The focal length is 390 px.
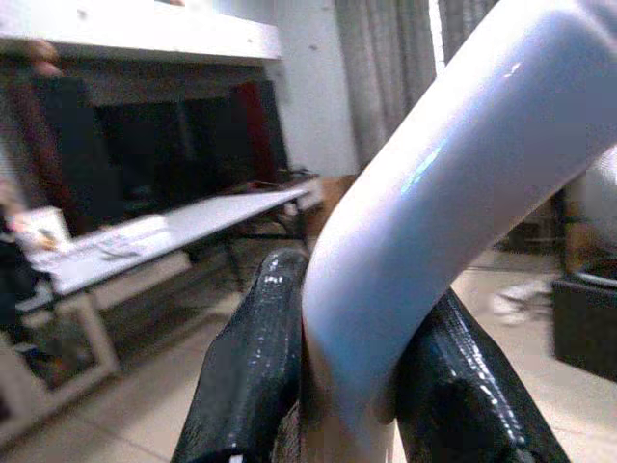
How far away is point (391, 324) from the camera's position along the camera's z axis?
0.061 m

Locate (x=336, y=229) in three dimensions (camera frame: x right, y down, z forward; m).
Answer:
(0.005, 0.000, 0.064)

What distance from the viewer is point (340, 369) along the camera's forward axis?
0.064m

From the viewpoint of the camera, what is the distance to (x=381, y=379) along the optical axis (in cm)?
6.5

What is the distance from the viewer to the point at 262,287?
0.070 metres

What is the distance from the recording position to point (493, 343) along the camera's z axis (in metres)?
0.065

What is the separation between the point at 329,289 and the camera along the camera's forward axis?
0.204 feet

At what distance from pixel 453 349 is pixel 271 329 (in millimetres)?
28

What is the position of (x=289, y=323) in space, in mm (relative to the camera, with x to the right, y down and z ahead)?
(-3, 15, 62)

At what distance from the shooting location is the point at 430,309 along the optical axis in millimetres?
62

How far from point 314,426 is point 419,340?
0.086 ft

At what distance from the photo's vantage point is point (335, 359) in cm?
6.4

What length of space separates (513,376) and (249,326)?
4.2 cm

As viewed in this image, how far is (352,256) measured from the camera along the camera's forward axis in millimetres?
60

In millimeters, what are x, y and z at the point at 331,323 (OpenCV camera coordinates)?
(4, 15, 62)
